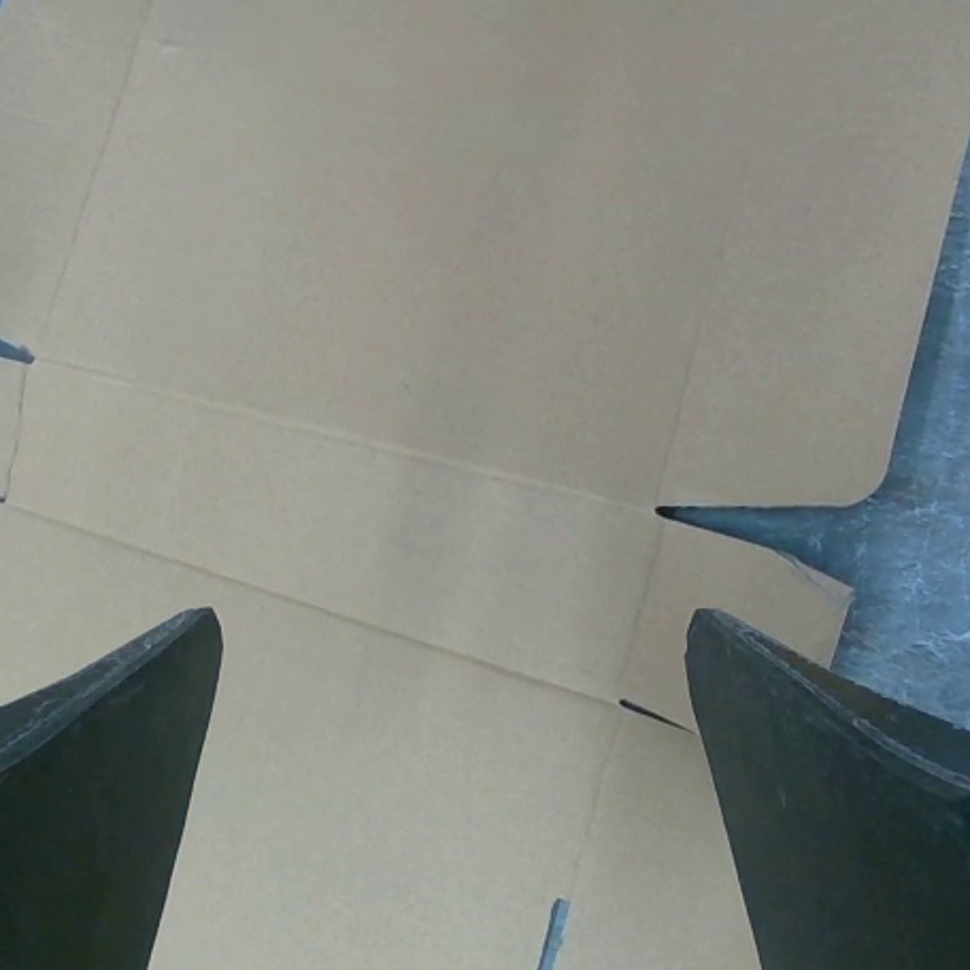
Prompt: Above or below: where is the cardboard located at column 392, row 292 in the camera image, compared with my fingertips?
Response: In the camera image, the cardboard located at column 392, row 292 is above the fingertips.

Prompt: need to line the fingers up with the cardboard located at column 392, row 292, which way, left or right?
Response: Left, I think.

